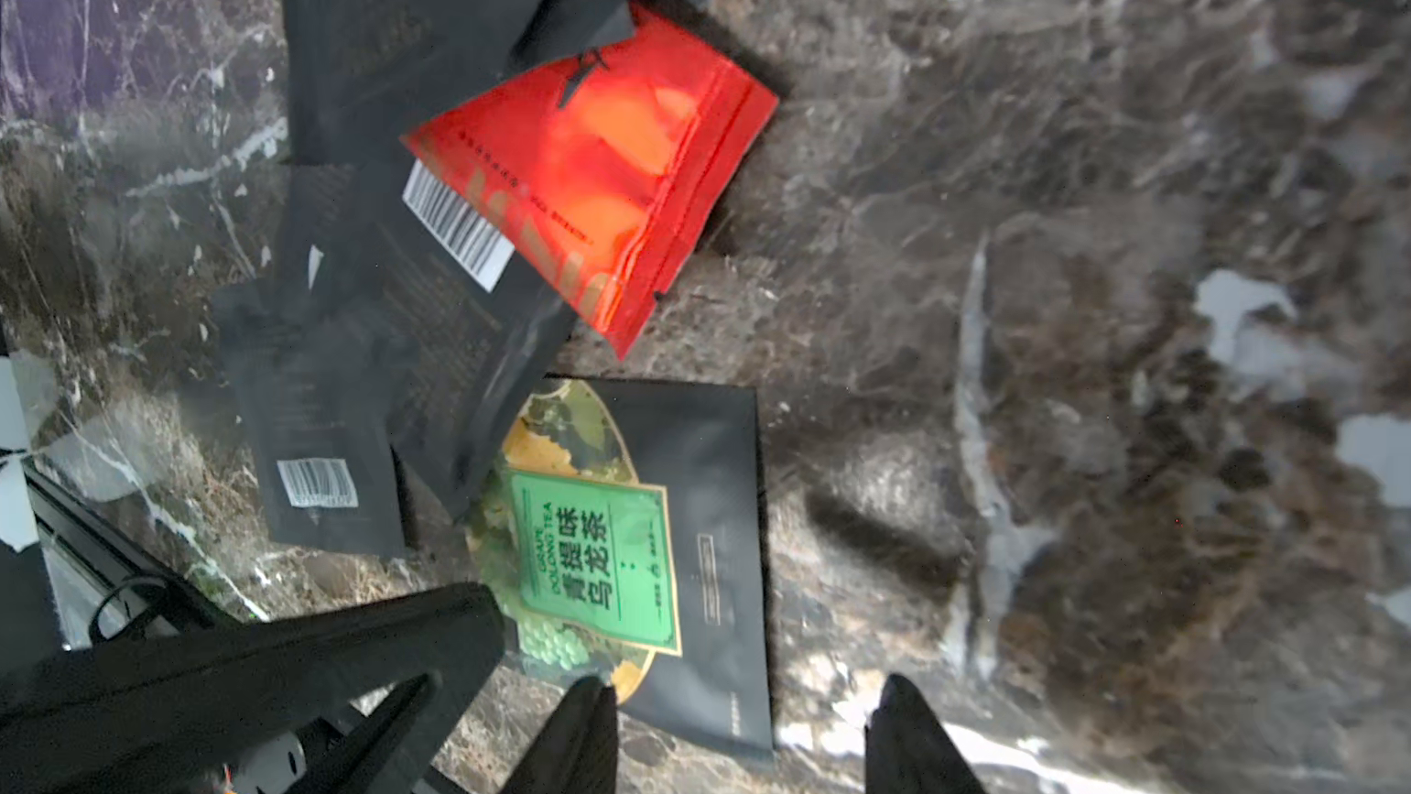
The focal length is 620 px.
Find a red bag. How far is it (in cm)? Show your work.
Position in the image: (591, 157)
Edge pixels: (516, 245), (710, 47)
Size in the image = sqrt((710 - 516)^2 + (245 - 47)^2) = 277 px
Real size: about 5.3 cm
Depth = focal length * real size / size in the image = 620 * 5.3 / 277 = 11.9 cm
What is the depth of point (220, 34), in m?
0.199
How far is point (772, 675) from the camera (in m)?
0.131
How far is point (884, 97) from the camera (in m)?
0.099
